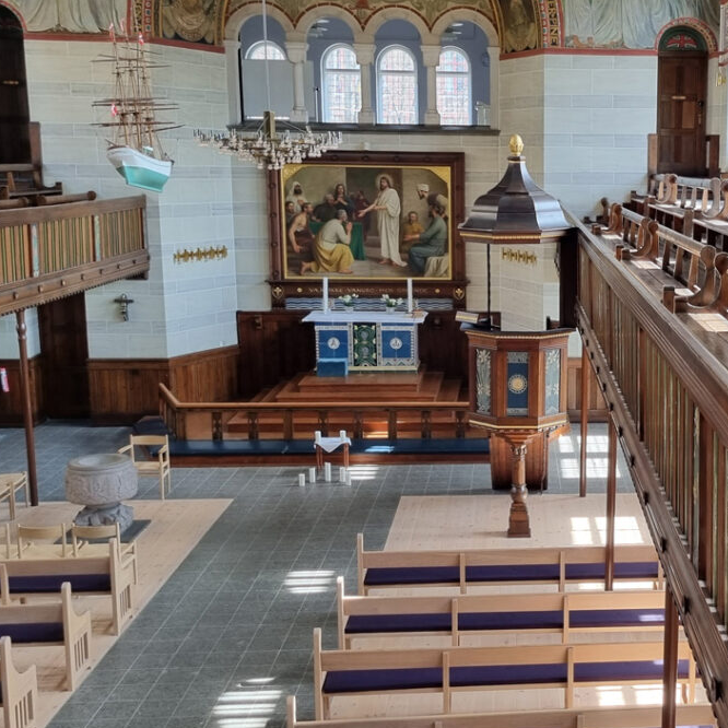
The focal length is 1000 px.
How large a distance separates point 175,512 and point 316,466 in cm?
240

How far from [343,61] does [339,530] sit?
38.8 feet

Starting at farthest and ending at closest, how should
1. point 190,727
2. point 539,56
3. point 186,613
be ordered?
point 539,56
point 186,613
point 190,727

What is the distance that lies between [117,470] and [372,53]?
10.9m

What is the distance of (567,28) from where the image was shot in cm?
1745

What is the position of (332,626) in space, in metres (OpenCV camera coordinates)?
(-0.30, 2.62, 10.04)

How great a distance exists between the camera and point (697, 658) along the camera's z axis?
368 cm

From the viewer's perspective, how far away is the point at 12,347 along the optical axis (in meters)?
19.0

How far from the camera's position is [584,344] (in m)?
9.20

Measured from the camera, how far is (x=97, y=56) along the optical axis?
1793 centimetres

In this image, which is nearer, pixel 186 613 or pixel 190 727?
pixel 190 727

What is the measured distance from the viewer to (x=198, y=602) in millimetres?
10803

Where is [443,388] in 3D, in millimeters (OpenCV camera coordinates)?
(1554, 479, 19448)

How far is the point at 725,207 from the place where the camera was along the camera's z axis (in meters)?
9.67

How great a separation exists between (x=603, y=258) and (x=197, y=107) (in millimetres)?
13812

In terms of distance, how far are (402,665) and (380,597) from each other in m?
1.28

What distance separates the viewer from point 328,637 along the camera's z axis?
32.6 ft

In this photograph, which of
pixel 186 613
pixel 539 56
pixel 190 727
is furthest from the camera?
pixel 539 56

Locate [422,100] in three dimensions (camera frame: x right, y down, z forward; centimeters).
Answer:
(122, -551, 2068)

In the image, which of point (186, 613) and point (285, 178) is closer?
point (186, 613)

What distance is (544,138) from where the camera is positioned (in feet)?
58.5

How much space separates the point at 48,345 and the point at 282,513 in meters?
8.07
